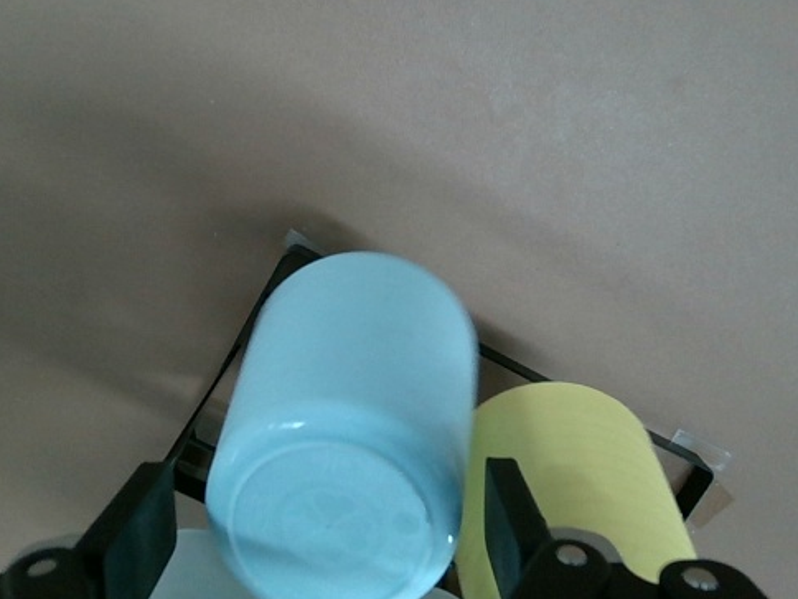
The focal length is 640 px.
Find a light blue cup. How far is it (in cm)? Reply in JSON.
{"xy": [338, 472], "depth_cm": 14.5}
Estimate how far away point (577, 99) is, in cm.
27.9
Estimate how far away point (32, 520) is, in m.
0.319
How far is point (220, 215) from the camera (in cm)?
28.9
